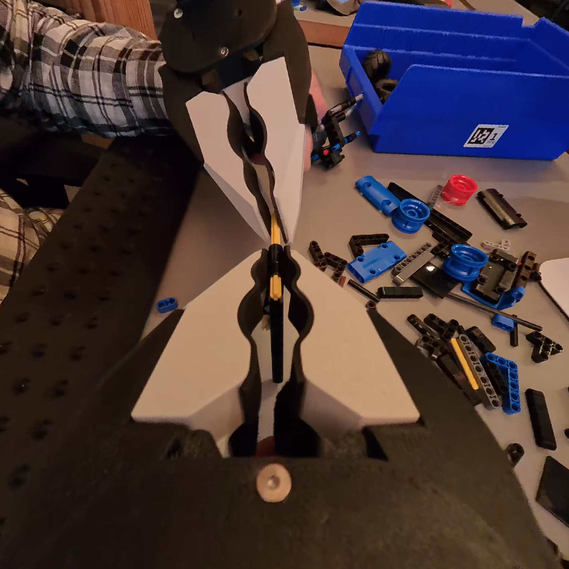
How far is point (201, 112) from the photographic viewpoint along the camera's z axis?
0.554ft

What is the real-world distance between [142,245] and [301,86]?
0.167 meters

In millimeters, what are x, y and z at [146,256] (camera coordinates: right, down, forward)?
(-113, -23, 233)

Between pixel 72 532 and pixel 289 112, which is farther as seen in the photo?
pixel 289 112

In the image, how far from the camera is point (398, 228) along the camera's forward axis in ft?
1.005

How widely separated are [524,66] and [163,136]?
550 millimetres

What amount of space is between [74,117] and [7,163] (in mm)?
205

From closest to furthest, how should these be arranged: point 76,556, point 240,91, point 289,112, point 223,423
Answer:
point 76,556
point 223,423
point 289,112
point 240,91

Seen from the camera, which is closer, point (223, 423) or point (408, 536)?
point (408, 536)

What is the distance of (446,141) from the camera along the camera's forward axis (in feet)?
1.220

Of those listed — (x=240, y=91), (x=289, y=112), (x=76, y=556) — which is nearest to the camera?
(x=76, y=556)

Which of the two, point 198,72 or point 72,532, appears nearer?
point 72,532

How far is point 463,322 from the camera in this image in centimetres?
25.3

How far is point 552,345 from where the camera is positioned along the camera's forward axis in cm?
24.0

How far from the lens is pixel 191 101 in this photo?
0.171 meters

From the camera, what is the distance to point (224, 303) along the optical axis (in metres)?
0.096

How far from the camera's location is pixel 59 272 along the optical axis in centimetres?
21.3

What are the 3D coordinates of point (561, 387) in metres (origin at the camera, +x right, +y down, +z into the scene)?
(0.211, 0.078, 0.230)

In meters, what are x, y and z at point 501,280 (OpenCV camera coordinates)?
(0.193, -0.004, 0.267)

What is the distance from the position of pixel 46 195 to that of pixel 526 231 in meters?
0.651

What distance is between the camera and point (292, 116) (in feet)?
0.516

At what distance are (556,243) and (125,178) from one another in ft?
1.478

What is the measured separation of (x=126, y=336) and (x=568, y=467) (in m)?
0.308
